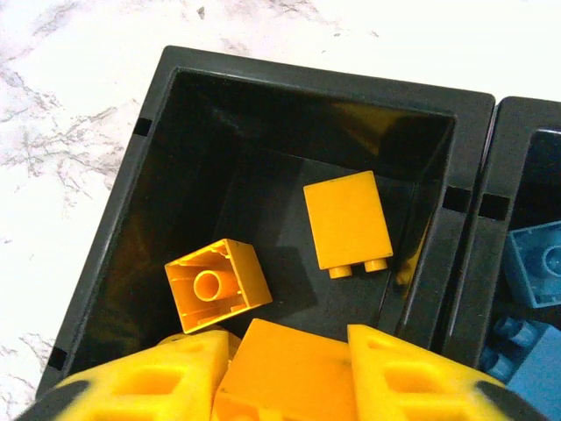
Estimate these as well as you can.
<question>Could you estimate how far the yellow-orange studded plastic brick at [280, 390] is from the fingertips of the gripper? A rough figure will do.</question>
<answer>2 centimeters</answer>
